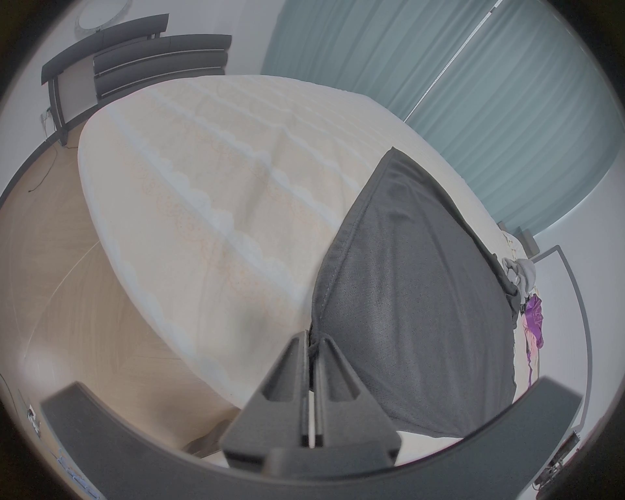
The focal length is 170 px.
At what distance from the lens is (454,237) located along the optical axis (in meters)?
0.25

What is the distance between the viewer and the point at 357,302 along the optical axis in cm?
12.2

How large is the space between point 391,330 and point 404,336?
0.02 m

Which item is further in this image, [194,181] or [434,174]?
[434,174]

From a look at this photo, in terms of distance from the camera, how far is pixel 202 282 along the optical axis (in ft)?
0.31

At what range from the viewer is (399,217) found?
0.20 m

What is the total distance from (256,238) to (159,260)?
0.07 m

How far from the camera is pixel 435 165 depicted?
527 mm

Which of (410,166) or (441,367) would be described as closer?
(441,367)

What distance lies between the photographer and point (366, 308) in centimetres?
12.2

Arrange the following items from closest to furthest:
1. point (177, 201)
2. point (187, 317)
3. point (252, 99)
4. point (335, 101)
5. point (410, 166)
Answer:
1. point (187, 317)
2. point (177, 201)
3. point (252, 99)
4. point (410, 166)
5. point (335, 101)

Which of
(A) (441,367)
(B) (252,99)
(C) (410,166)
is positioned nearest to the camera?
(A) (441,367)

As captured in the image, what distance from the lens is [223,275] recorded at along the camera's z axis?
0.328ft

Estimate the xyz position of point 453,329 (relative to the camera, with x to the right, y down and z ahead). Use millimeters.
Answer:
(174, 98, 157)

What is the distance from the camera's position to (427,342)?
0.13m

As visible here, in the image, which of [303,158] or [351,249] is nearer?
[351,249]

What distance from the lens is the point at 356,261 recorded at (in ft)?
0.46

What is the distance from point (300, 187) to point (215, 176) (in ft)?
0.26

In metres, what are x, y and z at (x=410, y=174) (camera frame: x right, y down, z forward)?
(0.191, -0.146, 0.282)

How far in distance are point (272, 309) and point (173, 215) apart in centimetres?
9.9

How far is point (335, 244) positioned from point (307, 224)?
0.03 m

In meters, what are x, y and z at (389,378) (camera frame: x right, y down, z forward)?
(0.061, 0.100, 0.105)

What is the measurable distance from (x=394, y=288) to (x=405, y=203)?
140 mm
